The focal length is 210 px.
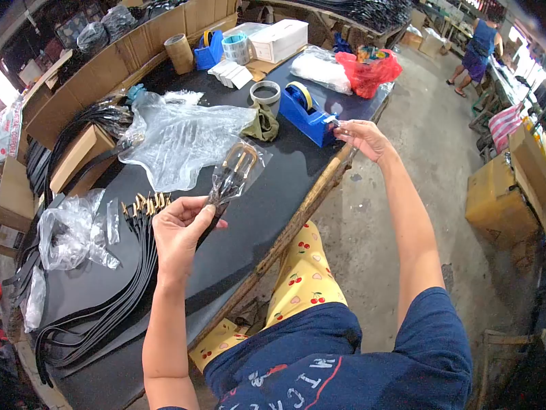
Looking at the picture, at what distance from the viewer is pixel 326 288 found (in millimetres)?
449

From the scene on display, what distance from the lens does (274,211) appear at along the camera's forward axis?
425 millimetres

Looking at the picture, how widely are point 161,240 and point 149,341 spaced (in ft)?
0.553

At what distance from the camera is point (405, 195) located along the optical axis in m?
0.334

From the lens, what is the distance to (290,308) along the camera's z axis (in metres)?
0.432

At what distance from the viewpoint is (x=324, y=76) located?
0.526 metres

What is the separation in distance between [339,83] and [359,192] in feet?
2.762

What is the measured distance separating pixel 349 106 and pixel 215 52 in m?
0.507

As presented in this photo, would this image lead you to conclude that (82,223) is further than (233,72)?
No

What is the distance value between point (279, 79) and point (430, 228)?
0.570 m

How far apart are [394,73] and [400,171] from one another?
311 millimetres

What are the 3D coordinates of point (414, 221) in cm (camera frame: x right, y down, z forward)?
(25.2, 3.0, 31.0)

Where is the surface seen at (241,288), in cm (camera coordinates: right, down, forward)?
(-6.2, 16.6, 39.2)

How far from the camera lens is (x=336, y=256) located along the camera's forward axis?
3.642 ft

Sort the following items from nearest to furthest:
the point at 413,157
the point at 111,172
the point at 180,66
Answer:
the point at 111,172 → the point at 180,66 → the point at 413,157

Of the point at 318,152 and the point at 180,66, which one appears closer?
the point at 318,152

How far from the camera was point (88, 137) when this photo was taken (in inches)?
15.01

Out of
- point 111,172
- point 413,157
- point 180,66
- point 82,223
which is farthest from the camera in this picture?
point 413,157

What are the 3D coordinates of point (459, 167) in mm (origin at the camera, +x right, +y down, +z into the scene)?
(1671, -322, 1279)

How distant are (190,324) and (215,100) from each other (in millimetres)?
613

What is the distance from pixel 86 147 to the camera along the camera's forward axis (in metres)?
0.385

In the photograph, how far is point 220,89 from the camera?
57.6cm
